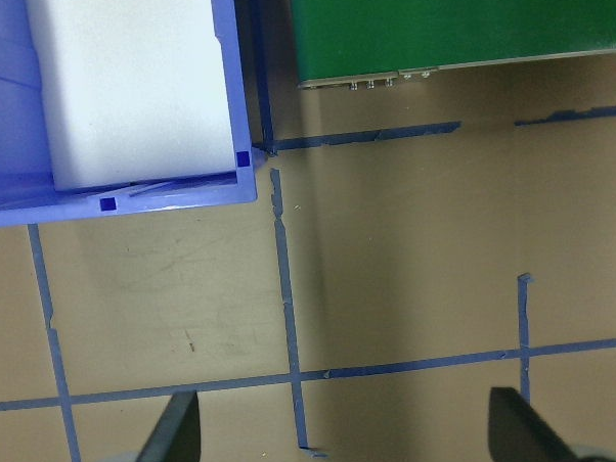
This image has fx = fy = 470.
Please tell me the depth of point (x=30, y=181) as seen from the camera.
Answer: The camera is 38.6 centimeters from point (x=30, y=181).
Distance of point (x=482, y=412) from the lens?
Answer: 50.3 centimeters or so.
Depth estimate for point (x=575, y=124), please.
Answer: Close to 45.5 centimeters.
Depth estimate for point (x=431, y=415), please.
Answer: Looks like 50.3 centimeters.
